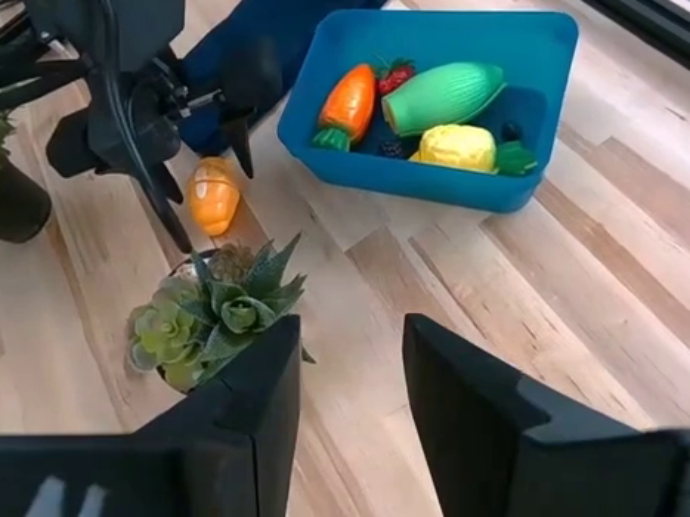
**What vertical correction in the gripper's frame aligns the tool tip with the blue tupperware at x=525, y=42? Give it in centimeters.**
For the arm to point straight at the blue tupperware at x=525, y=42, its up/down shift in the gripper's own frame is 7.7 centimeters up.

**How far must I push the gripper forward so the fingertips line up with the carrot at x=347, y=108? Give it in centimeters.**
30.0 centimeters from the fingertips.

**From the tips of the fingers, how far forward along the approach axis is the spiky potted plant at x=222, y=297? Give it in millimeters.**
That'd be 163 millimeters.

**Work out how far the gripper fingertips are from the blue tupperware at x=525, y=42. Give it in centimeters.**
About 31.4 centimeters from the blue tupperware at x=525, y=42.

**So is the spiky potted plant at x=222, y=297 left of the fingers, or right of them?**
My answer: left.

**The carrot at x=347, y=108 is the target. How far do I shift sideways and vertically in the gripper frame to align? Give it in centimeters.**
To center the carrot at x=347, y=108 on the tool axis, the gripper moves 1.6 centimeters to the right and 2.9 centimeters up.

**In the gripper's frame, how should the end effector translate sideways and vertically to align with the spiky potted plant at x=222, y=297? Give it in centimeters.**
It's 6.5 centimeters to the left and 7.0 centimeters down in the gripper's frame.

